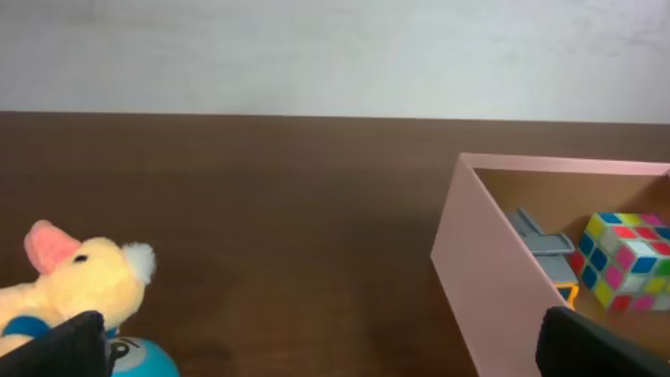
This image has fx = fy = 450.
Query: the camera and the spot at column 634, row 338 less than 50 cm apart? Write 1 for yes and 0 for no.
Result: 1
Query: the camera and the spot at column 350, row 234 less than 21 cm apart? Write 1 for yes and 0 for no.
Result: 0
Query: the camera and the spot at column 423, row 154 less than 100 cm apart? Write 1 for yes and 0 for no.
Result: 1
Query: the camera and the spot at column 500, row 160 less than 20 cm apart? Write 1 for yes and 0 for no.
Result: 0
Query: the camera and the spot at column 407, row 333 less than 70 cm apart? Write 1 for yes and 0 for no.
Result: 1
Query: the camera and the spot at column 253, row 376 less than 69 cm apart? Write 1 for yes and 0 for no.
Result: 1
